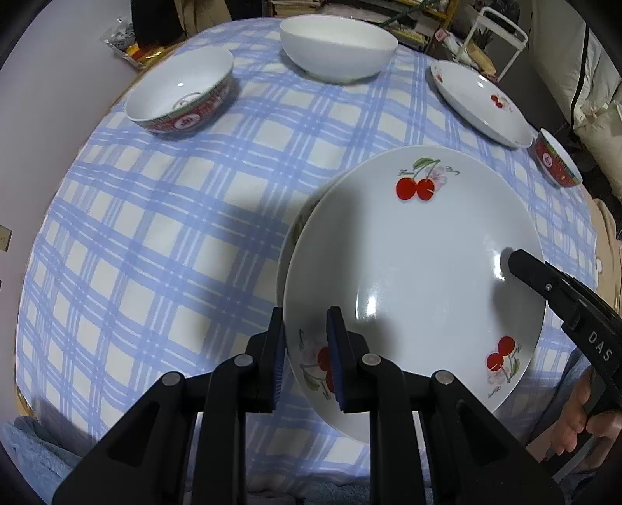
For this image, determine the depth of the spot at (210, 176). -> About 181 mm
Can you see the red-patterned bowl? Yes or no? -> Yes
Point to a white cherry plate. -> (411, 272)
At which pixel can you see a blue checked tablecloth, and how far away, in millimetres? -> (175, 232), 169 mm
